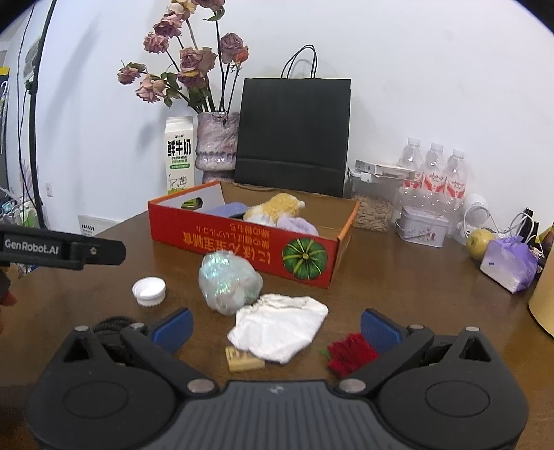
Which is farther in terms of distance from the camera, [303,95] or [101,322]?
[303,95]

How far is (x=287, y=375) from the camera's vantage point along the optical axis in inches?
7.85

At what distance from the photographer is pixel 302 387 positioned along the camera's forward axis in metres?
0.06

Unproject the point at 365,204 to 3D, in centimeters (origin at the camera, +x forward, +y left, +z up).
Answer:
(52.2, -18.7, 9.8)

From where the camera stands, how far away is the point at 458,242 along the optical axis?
520mm

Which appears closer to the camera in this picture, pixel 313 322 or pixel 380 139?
pixel 313 322

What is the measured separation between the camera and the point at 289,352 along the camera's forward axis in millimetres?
202

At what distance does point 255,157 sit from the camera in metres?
0.56

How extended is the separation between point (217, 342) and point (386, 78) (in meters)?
0.65

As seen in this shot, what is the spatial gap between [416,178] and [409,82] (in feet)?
0.82

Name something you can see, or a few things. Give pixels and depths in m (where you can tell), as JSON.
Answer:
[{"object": "red cardboard box", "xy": [242, 242], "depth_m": 0.344}, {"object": "white cloth", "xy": [280, 327], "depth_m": 0.232}, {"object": "pear", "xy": [479, 242], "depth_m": 0.407}, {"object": "small tan block", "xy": [244, 361], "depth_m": 0.197}, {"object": "purple pouch", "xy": [510, 264]}, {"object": "tin", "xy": [422, 226], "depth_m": 0.476}]

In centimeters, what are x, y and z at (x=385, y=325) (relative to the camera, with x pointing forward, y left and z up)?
(10.3, -4.7, -3.3)

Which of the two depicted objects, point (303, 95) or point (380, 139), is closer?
point (303, 95)

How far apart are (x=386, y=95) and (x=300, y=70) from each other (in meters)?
0.22

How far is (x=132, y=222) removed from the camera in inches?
19.91

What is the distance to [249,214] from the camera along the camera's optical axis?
16.68 inches

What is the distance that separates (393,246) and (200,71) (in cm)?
53.7

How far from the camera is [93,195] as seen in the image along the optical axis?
0.93m
